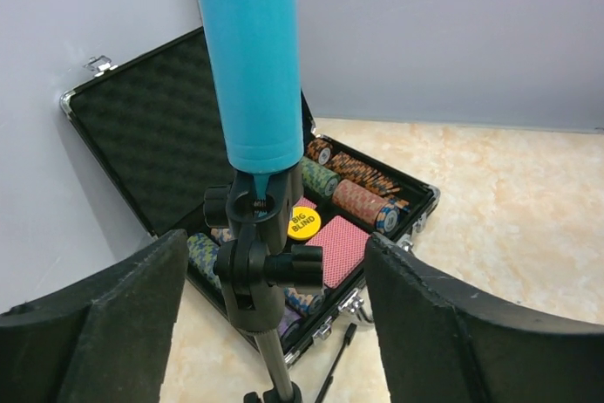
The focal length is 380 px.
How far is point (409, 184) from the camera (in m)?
0.501
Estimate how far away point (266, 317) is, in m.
0.133
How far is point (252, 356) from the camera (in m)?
0.404
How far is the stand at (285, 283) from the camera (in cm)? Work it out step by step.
Physical size ≈ 3.3 cm
Endpoints: (223, 294), (322, 277)
Size in pixels = √((322 - 223)² + (294 - 277)²) = 100 px
Distance from the camera = focal length · physical size / size in pixels = 380 · 3.3 / 100 = 12.5 cm
